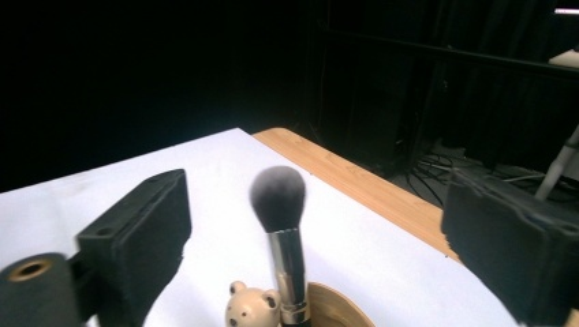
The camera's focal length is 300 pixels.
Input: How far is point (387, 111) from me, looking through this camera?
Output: About 1.47 m.
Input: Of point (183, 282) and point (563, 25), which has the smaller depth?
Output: Point (183, 282).
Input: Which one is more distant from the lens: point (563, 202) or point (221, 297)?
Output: Point (563, 202).
